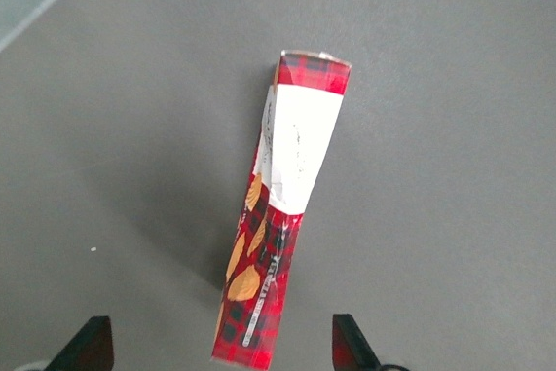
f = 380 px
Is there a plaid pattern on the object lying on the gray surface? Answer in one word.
Yes
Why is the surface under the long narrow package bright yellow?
The surface under the package is actually gray, not yellow.
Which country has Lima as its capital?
Peru
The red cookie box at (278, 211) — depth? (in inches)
9.0 inches
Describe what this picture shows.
A long, narrow red plaid box with a white section and pictures of tan oval pieces lies on a gray surface, with two dark gripper tips at the bottom edge.
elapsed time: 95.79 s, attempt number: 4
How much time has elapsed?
The elapsed time is 95.79 seconds.
